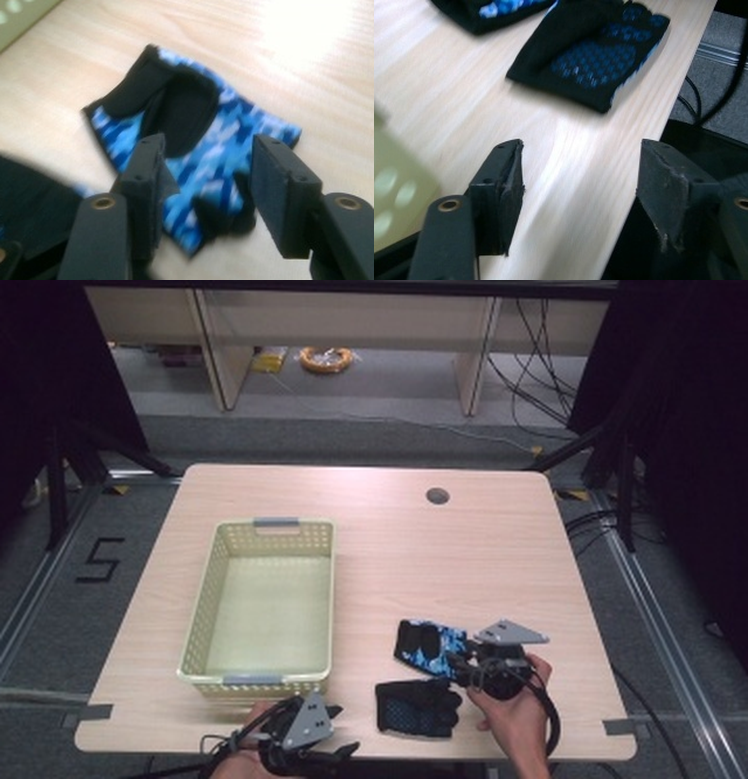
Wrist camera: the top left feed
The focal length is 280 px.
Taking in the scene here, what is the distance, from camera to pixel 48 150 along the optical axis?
168mm

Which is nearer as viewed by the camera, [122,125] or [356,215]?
[356,215]

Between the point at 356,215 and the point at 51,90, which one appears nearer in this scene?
the point at 356,215

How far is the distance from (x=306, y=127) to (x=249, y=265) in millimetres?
87

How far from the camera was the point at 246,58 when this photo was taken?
0.658ft

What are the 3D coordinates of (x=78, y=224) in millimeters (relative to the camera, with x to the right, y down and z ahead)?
(-24, 19, 63)

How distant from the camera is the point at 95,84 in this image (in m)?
0.194

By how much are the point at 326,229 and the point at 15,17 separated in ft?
0.817

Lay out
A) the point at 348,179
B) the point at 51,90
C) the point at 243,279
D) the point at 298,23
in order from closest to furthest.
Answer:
the point at 243,279, the point at 348,179, the point at 51,90, the point at 298,23

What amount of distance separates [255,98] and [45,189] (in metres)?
0.134

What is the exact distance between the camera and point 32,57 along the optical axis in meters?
0.211

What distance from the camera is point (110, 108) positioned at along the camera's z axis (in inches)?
6.27

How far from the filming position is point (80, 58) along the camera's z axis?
0.681 feet

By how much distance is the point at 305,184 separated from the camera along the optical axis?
0.227ft

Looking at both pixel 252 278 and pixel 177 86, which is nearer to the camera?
pixel 252 278

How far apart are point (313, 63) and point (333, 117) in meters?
0.046

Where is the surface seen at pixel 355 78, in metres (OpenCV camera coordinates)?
(0.113, -0.041, 0.187)

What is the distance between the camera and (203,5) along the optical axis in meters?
0.235

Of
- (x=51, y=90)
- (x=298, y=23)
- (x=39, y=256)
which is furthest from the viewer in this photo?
(x=298, y=23)

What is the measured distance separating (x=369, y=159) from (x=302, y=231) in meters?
0.111

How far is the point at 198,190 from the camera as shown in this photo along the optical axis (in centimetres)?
13.9

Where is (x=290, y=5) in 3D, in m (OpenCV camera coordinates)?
(0.086, -0.111, 0.230)

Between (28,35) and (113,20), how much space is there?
0.070 metres
